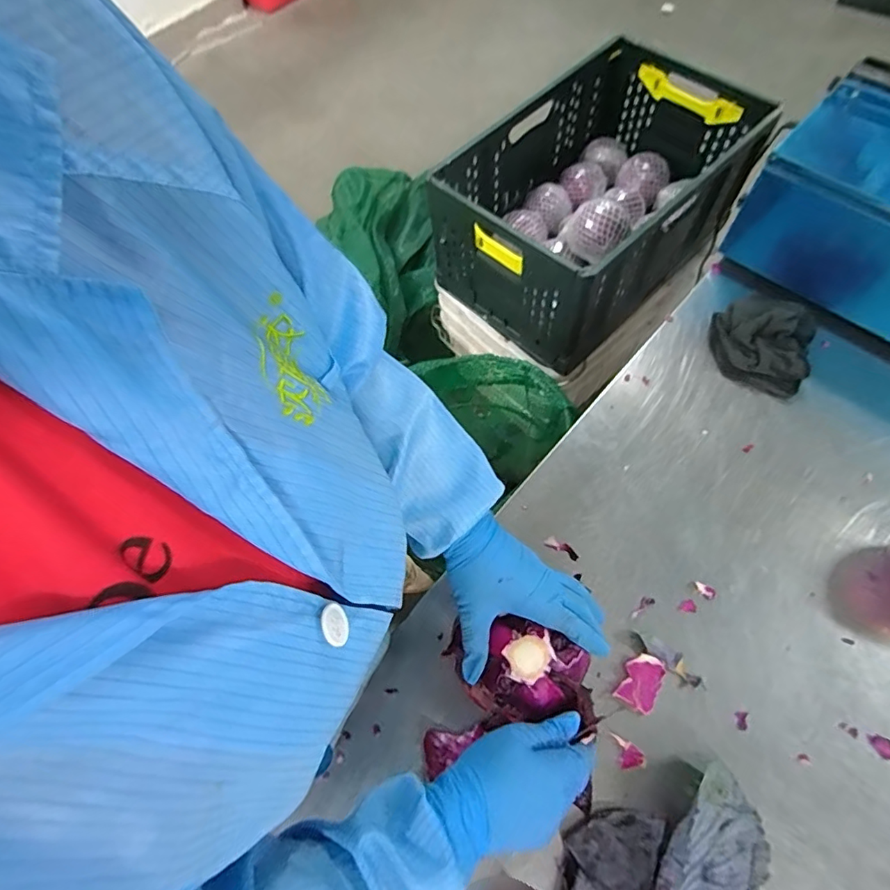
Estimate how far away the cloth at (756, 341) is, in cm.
70.6
